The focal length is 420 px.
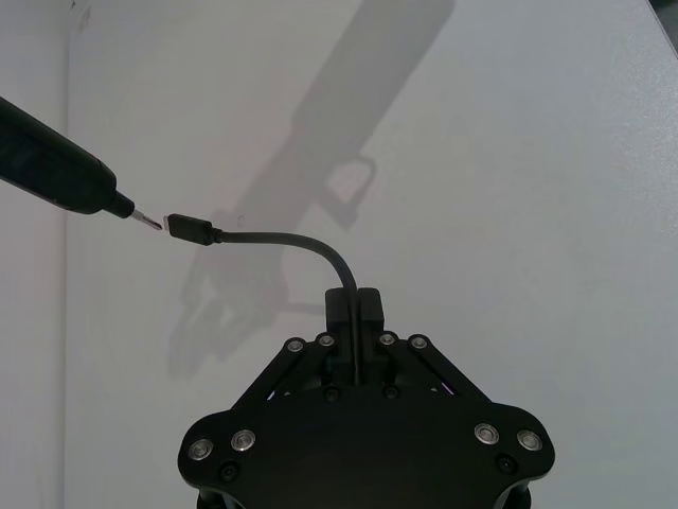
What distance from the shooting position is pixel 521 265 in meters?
0.233

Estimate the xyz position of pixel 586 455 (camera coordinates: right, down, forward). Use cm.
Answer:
(11.7, 9.4, 19.4)

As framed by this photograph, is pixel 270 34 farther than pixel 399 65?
Yes

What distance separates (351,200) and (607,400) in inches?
7.48

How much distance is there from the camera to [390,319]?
259 millimetres

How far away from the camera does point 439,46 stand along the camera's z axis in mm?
291

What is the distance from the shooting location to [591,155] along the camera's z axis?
0.759ft

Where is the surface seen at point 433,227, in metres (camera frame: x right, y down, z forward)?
(0.060, -0.018, 0.263)

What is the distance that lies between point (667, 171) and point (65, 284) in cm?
58.4

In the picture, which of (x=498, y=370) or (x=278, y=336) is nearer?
(x=498, y=370)

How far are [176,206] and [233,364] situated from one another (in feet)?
0.569

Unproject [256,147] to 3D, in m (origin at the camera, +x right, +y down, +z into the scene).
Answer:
(-0.070, -0.094, 0.361)

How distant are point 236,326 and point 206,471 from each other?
8.83 inches

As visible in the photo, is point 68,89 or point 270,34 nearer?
point 270,34

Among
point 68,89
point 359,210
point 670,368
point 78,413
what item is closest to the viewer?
point 670,368

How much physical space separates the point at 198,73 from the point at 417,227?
31.3 cm

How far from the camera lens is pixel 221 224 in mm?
357

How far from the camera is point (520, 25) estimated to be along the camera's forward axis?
26.6cm

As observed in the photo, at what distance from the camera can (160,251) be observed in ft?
1.282

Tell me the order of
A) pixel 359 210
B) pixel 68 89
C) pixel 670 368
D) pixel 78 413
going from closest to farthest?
1. pixel 670 368
2. pixel 359 210
3. pixel 78 413
4. pixel 68 89

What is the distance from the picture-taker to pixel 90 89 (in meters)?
0.567

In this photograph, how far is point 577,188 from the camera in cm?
23.1

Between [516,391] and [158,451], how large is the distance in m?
0.264
